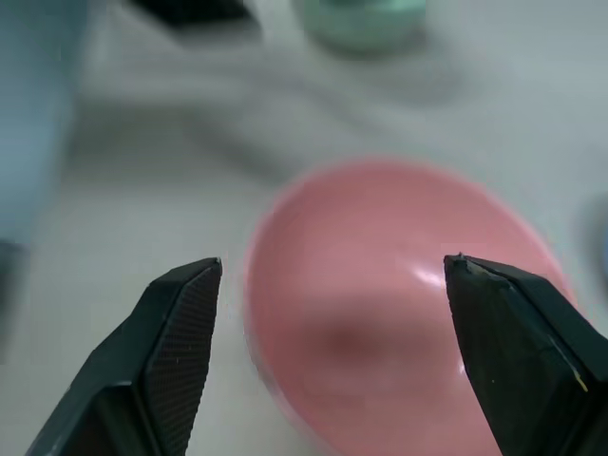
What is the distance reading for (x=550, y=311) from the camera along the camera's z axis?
65 millimetres

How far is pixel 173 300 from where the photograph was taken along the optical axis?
0.070 m

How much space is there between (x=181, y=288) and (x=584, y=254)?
10.63 inches

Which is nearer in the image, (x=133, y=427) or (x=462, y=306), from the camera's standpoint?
(x=133, y=427)

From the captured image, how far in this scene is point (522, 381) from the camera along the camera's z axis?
6.6 cm

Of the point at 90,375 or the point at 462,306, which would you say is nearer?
the point at 90,375

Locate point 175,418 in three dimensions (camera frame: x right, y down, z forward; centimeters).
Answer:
(-2.3, 3.5, 6.8)

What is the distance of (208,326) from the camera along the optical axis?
9.0 centimetres

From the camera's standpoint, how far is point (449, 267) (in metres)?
0.100

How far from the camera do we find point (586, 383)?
0.055 meters

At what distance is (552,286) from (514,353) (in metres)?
0.015

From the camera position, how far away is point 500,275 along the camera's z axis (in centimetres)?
7.7

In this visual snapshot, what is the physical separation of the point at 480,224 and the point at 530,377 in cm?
16.0

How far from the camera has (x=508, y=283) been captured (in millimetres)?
73

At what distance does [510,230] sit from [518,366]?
0.521 ft

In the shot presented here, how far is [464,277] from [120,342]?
76 mm

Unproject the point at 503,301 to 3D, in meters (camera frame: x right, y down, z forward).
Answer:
(0.039, 0.014, 0.072)

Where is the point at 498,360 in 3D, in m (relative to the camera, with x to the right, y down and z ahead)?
(0.039, 0.026, 0.073)

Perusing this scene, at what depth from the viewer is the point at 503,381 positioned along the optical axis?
7.1 cm

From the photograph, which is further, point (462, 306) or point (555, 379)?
point (462, 306)

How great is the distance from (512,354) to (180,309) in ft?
0.205
